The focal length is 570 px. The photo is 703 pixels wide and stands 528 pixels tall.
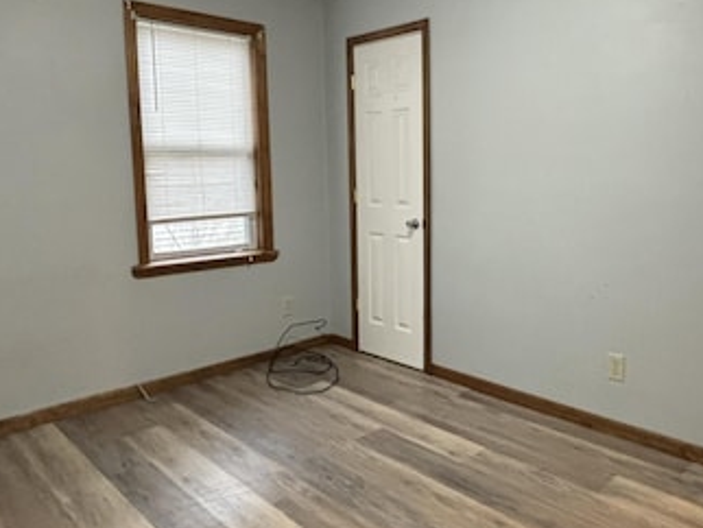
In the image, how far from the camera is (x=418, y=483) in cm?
234

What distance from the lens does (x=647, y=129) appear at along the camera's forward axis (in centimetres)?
227

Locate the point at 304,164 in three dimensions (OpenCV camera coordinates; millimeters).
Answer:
(-281, -691, 3925)

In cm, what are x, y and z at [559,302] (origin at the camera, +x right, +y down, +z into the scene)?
(106, 19, 273)

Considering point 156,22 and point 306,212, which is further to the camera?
point 306,212

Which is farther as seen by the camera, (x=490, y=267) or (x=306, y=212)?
(x=306, y=212)

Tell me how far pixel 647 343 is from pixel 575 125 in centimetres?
106

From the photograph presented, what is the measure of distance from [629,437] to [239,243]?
2.54m

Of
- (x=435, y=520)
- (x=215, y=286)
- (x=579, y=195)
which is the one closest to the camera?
(x=435, y=520)

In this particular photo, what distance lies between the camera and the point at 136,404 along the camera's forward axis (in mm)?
3352

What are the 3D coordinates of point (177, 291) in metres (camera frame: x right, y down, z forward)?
(-0.96, 0.14, 3.51)

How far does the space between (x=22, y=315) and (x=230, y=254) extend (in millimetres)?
1097

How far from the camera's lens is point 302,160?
3.91 metres

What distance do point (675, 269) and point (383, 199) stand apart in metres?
1.87

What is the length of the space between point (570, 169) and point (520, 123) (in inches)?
14.5

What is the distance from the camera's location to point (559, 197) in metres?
2.65

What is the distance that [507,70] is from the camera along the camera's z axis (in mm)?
2769

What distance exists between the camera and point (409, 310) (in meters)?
3.59

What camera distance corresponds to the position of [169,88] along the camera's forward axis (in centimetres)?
334

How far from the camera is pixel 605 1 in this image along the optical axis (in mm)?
2331

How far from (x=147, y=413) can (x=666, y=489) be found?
252cm

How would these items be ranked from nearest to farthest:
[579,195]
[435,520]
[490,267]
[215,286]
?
[435,520] < [579,195] < [490,267] < [215,286]

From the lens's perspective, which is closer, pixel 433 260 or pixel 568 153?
pixel 568 153
